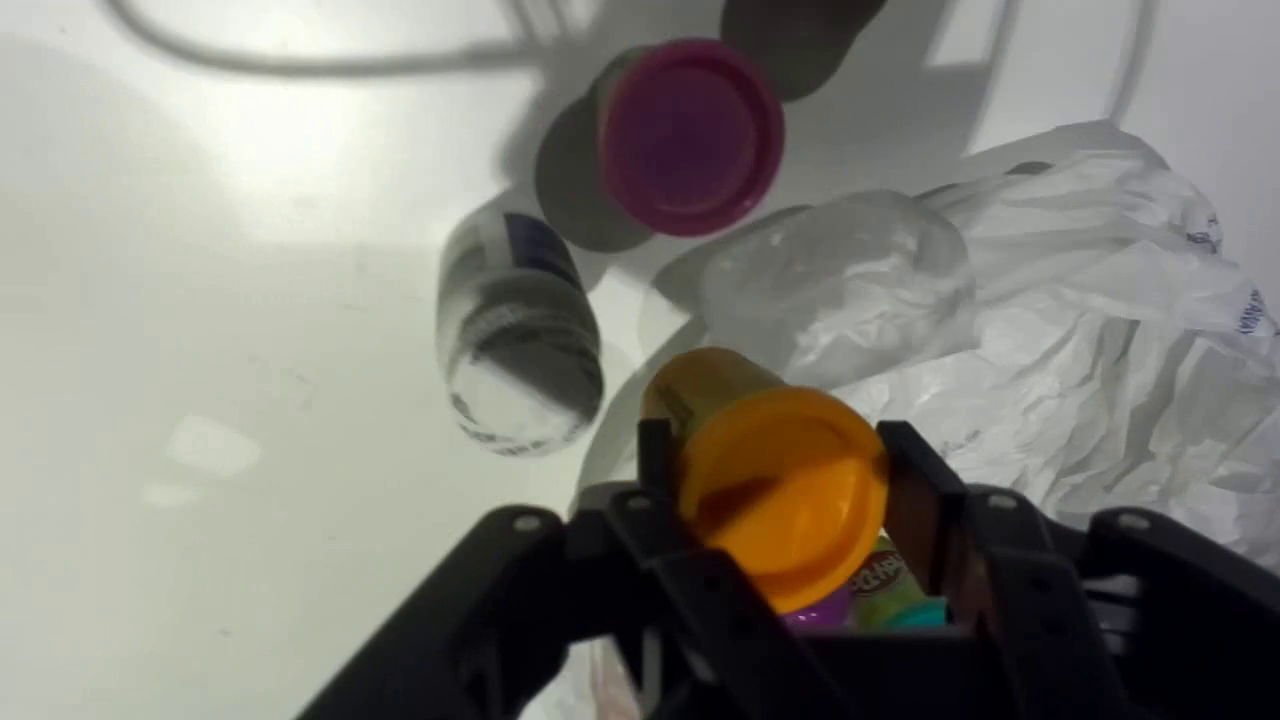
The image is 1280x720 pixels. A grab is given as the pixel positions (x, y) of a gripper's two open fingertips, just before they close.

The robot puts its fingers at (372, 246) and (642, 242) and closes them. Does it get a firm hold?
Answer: No

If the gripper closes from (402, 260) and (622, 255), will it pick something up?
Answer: No

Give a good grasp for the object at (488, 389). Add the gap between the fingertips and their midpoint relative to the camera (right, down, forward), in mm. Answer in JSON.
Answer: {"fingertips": [[404, 355], [631, 320]], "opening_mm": 66, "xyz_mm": [-36, -8, 213]}

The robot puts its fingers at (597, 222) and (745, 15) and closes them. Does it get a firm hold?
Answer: Yes

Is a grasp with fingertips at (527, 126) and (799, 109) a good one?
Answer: Yes

